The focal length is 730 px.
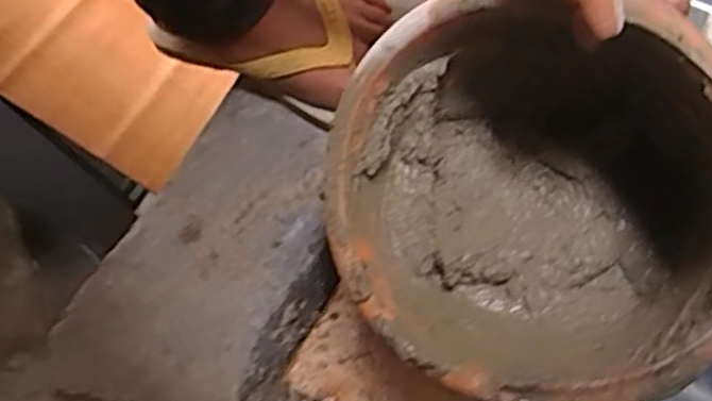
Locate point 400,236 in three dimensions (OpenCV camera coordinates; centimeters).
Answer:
(3.1, 2.3, 47.5)

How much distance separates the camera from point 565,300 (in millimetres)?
480

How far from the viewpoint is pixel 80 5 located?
84.5 cm

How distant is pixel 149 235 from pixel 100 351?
0.273ft

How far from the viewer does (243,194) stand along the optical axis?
22.18 inches

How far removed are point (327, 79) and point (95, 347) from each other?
23.8 centimetres

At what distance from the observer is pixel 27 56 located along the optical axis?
0.85m

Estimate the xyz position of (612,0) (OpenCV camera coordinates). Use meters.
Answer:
(0.132, -0.104, 0.356)

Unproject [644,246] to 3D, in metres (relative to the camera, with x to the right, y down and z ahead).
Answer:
(0.204, 0.032, 0.486)

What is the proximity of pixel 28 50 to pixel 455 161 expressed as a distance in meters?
0.54

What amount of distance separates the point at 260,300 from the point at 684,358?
0.30 m

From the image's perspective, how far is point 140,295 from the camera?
54.1 cm

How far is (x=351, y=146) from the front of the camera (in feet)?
1.52

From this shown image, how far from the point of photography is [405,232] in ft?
1.57

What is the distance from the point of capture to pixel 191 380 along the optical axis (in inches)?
20.43

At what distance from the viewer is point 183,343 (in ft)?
1.73

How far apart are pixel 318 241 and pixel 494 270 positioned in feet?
0.44
